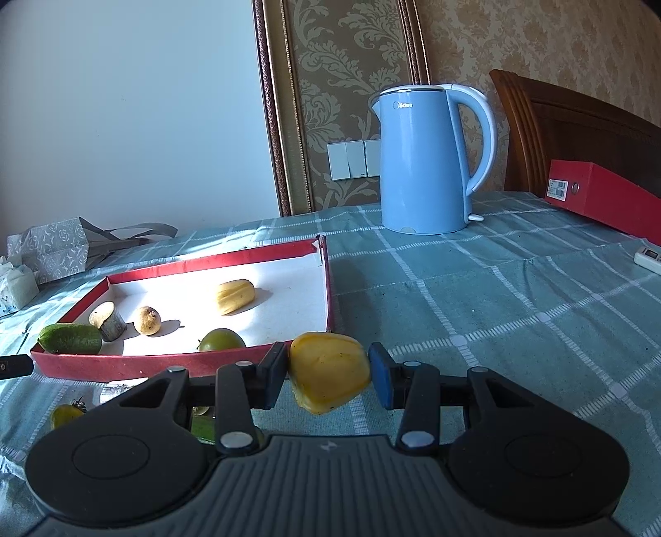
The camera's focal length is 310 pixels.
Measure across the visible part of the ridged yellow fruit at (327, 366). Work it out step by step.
Actual size: about 3.3 cm
Endpoints: (321, 332), (336, 407)
Size in pixels = sqrt((336 - 321)^2 + (407 - 332)^2) = 76 px
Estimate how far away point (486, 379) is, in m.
0.08
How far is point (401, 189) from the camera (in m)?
0.46
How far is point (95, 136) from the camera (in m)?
0.65
